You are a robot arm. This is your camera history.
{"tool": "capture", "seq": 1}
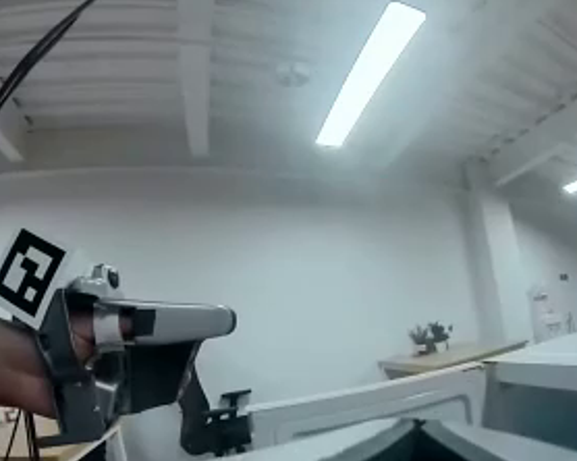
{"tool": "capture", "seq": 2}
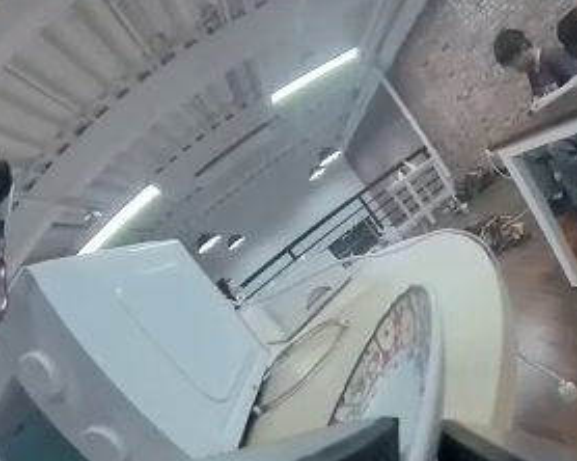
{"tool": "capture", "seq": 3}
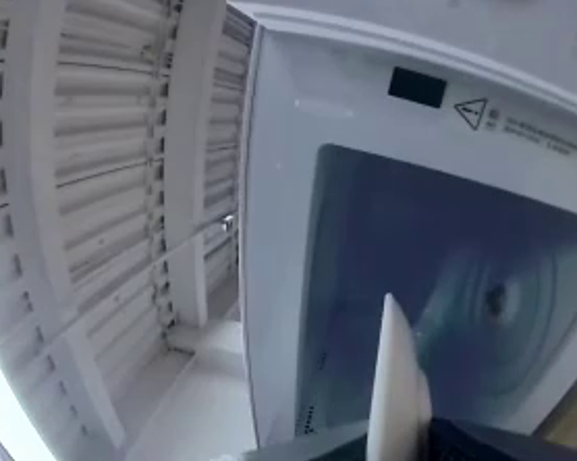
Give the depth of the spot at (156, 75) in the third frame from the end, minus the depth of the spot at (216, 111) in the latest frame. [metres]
-1.35
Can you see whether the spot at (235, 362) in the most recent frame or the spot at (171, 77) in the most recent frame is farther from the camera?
spot at (235, 362) in the most recent frame
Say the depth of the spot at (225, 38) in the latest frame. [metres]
3.35
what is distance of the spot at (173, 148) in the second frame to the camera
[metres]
4.35
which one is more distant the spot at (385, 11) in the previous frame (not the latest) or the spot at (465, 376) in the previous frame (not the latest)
spot at (385, 11) in the previous frame (not the latest)
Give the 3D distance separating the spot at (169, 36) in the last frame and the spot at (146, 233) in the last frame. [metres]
1.66
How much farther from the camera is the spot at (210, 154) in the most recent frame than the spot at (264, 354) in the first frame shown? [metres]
1.18
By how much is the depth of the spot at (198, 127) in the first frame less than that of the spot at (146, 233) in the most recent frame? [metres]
0.48
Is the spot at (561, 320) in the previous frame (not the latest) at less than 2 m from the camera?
Yes
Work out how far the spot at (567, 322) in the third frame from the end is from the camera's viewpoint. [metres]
2.99
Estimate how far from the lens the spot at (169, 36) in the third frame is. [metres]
2.58
